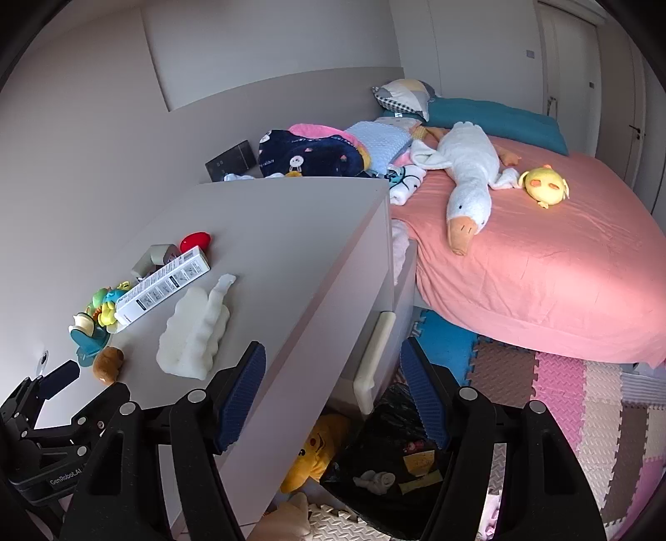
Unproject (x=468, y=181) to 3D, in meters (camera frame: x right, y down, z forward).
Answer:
(0.434, -0.314, 0.692)

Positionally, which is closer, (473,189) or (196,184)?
(196,184)

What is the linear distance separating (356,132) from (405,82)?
42.75 inches

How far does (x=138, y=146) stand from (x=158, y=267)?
1.149 feet

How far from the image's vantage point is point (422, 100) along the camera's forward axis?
1.388 meters

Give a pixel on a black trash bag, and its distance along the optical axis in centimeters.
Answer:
(396, 470), 61.1 centimeters

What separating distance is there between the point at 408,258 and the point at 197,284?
1.893 ft

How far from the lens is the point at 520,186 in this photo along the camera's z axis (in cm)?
79.1

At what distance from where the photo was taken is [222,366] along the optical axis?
0.191 metres

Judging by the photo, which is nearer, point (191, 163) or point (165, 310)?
point (165, 310)

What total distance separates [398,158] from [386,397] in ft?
2.688

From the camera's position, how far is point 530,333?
2.360ft

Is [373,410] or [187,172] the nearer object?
[187,172]

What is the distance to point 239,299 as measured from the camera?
0.793 feet

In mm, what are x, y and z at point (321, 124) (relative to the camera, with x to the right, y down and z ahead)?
(-53, -690, 988)

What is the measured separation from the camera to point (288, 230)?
0.310 m

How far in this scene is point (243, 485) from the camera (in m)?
0.164

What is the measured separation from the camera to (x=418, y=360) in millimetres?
96
